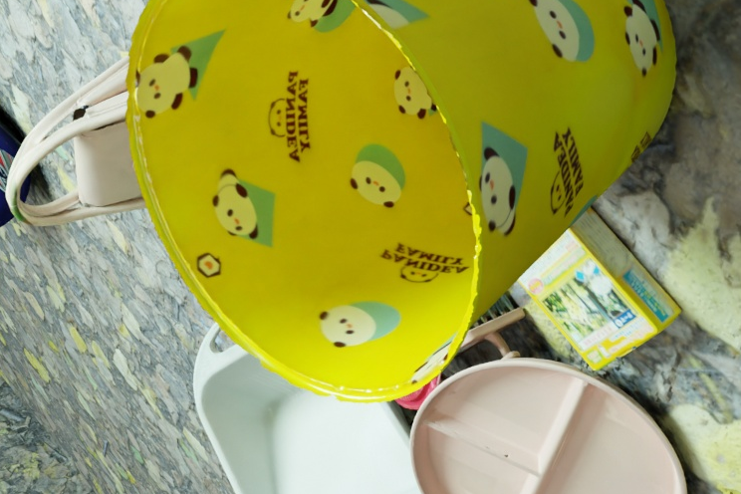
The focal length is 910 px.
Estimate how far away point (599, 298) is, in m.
0.663
